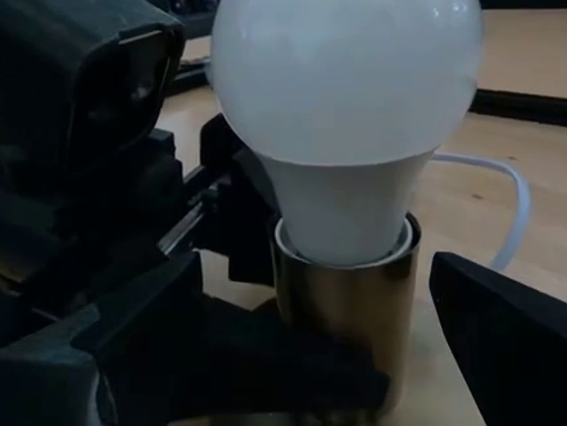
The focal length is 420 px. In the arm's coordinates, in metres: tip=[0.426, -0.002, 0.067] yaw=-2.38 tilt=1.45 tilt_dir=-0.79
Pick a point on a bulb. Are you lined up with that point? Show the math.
Bulb: at (346, 41)
Where the gripper would land, going straight down: (315, 266)
Gap right in the image ≈ 0.011 m
Gap up in the image ≈ -0.005 m (measured parallel to the ground, though from here the point appears above the landing spot)
Image right, in the arm's axes = (cos(yaw), sin(yaw)) = (cos(-2.38), sin(-2.38)) = (-0.724, -0.690)
Image up, in the arm's axes = (-sin(yaw), cos(yaw)) = (0.690, -0.724)
Move = gap right × image right + gap up × image up = 0.011 × (-0.724, -0.690) + (-0.005) × (0.690, -0.724) = (-0.011, -0.004) m
New position = tip + move = (0.426, -0.002) + (-0.011, -0.004) = (0.415, -0.006) m
Length of the move = √((-0.011)² + (-0.004)²) = 0.012 m
Lined up (within 0.02 m)? 0.012 < 0.02, so yes
